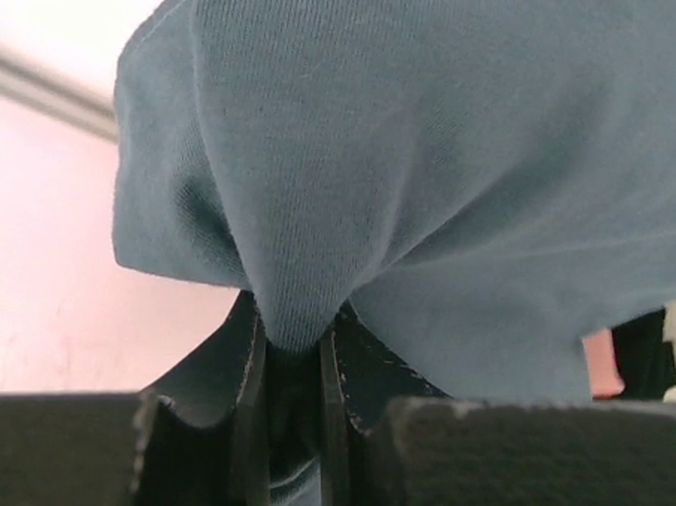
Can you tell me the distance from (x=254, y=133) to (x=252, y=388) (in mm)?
51

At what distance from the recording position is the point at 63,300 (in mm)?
471

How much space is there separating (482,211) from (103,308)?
43.1cm

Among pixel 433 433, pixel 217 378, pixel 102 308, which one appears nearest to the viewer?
pixel 433 433

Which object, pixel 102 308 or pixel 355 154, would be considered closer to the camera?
pixel 355 154

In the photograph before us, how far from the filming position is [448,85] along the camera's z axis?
0.400 feet

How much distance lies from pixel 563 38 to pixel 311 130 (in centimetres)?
6.2

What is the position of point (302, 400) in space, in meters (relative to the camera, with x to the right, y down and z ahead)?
(-0.007, 0.027, 0.110)

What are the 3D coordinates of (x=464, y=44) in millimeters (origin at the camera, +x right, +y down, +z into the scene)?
(26, -43, 120)

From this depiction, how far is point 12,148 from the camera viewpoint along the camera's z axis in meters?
0.444

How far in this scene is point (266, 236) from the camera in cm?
11.1

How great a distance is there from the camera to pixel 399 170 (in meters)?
0.124

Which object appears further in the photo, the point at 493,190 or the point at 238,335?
the point at 493,190

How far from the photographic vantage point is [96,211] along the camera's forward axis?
49.6 centimetres

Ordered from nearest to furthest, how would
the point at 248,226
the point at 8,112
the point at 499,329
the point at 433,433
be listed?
the point at 433,433, the point at 248,226, the point at 499,329, the point at 8,112

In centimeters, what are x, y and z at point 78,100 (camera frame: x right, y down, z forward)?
(-21.8, -12.7, 47.2)

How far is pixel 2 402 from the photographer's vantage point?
0.033 meters

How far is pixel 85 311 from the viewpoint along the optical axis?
485 mm

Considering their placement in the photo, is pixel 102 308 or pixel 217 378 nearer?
pixel 217 378

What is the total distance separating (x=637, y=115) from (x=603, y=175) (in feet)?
0.053

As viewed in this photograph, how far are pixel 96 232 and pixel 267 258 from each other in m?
0.432

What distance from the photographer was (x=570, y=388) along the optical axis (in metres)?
0.212

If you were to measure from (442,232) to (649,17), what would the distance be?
0.069 meters
